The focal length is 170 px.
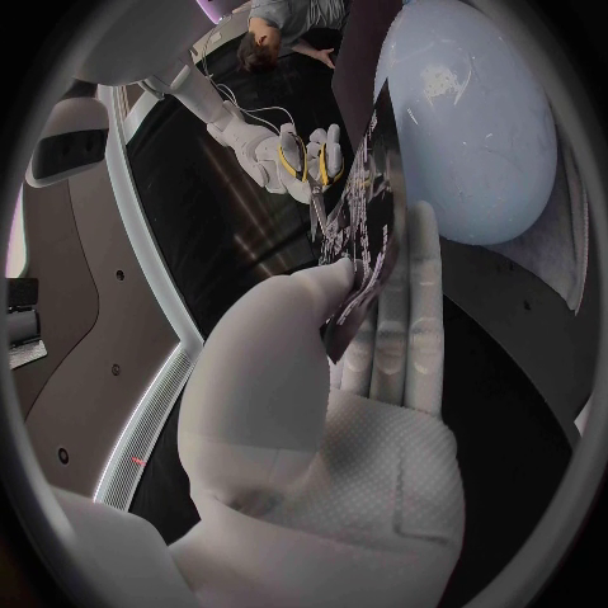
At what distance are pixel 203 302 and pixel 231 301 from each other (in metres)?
0.280

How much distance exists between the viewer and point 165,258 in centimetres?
120.0

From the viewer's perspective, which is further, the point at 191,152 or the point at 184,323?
the point at 184,323

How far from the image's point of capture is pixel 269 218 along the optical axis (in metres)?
1.190

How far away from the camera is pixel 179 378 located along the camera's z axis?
1132 millimetres

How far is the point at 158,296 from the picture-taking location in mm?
1104

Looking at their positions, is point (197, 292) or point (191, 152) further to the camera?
point (197, 292)

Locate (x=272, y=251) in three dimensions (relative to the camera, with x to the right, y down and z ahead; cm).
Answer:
(-24.0, -31.6, 126.9)

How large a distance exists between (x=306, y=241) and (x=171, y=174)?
1.177 meters

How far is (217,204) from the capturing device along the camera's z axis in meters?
1.118

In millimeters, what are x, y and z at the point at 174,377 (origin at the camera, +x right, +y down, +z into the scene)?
(-1026, 464, 1095)

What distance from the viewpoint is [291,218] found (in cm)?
120.2

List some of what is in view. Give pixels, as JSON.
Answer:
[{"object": "packet", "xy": [366, 234]}]

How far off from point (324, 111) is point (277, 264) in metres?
0.892

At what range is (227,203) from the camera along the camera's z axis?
1.126 metres

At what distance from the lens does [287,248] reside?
1.267 m

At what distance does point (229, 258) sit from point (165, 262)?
0.617 m
